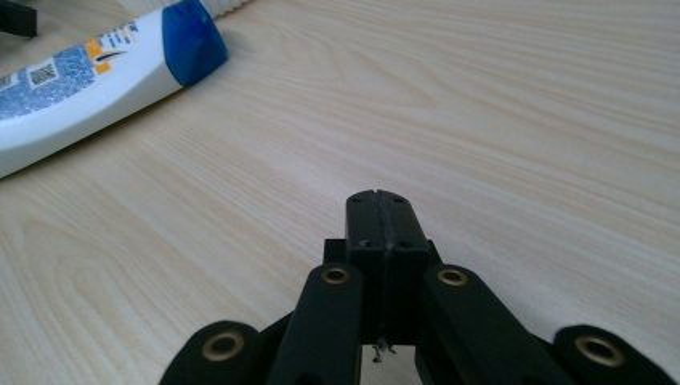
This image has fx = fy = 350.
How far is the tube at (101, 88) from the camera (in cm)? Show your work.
Real size ≈ 4.8 cm
Endpoints: (80, 45), (117, 120)
Size in pixels = √((117 - 80)² + (120 - 45)²) = 84 px
Distance = focal length × real size / size in pixels = 350 × 4.8 / 84 = 20.0 cm
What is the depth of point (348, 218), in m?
0.090
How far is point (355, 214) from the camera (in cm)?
9.2
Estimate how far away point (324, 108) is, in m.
0.193
